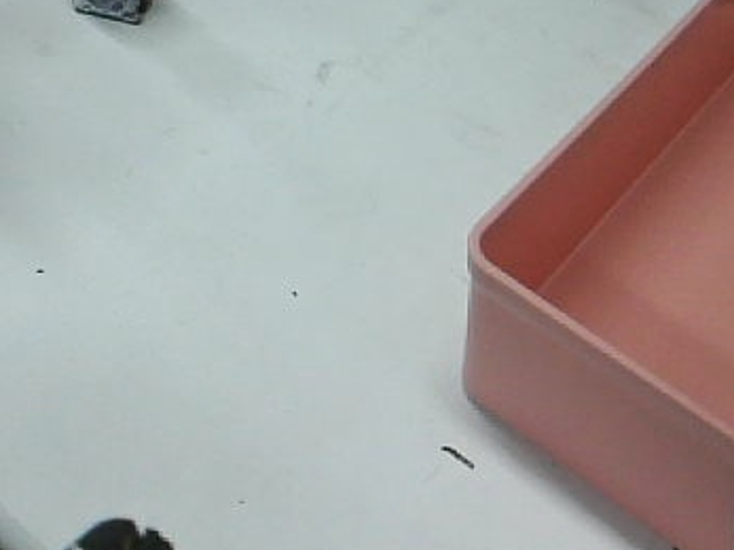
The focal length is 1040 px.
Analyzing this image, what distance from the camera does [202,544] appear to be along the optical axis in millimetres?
394

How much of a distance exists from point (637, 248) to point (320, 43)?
196mm

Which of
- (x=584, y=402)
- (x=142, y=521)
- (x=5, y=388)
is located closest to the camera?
(x=584, y=402)

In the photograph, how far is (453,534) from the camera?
40.2 centimetres

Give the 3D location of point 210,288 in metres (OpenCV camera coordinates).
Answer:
(-0.068, 0.006, 0.458)

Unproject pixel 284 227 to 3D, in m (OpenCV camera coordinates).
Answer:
(-0.038, -0.022, 0.479)

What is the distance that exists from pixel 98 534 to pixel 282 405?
1.057 ft

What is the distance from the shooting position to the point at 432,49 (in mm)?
549

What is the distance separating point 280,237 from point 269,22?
0.453ft

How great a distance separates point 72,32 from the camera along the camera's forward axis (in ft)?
1.76

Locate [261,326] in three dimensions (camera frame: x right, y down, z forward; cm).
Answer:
(-4.5, 2.2, 44.9)

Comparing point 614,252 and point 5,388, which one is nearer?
point 5,388

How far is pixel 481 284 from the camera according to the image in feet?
1.18

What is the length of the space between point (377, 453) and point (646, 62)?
189mm

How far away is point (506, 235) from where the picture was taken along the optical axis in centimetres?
38.0

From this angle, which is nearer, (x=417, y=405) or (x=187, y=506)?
(x=187, y=506)

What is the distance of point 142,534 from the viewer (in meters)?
0.11

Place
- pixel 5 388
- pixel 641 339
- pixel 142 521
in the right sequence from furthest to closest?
1. pixel 641 339
2. pixel 5 388
3. pixel 142 521

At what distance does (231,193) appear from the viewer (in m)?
0.49

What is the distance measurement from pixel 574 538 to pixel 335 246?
16.7 cm

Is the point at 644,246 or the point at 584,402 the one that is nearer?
the point at 584,402

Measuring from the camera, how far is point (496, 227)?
36.5 cm

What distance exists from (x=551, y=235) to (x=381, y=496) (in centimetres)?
12.8
